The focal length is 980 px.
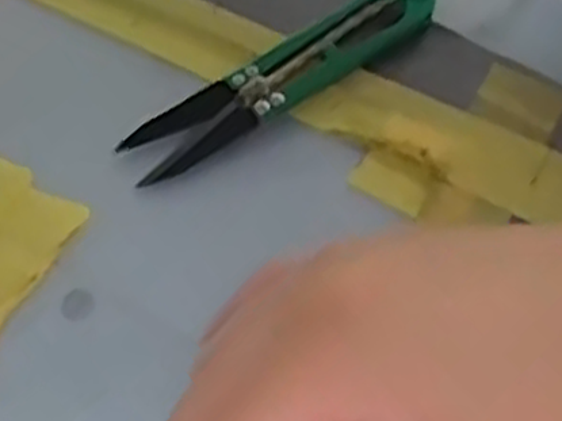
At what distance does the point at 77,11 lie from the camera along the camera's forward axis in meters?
0.313

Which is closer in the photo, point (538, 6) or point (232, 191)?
point (232, 191)

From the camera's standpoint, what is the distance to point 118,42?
0.308 metres

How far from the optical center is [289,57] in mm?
298

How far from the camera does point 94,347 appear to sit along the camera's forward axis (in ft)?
0.868

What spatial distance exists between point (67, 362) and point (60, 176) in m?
0.056

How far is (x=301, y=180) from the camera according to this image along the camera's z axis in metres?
0.283

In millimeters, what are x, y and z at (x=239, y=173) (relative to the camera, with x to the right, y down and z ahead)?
(-12, -11, 283)

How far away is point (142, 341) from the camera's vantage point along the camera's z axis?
266 millimetres

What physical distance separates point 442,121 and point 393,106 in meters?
0.015

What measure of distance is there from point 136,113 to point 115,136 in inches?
0.40

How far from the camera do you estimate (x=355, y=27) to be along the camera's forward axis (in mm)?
302

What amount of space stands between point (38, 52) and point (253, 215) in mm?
90

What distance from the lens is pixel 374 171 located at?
0.936 feet

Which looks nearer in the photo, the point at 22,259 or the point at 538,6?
the point at 22,259

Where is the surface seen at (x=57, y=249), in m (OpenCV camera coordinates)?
(-0.063, 0.011, 0.274)

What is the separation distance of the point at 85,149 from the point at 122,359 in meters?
0.065

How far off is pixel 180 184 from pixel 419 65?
0.082 m

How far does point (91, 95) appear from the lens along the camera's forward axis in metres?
0.298

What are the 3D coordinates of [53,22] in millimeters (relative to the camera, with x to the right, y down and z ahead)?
(-73, -60, 312)
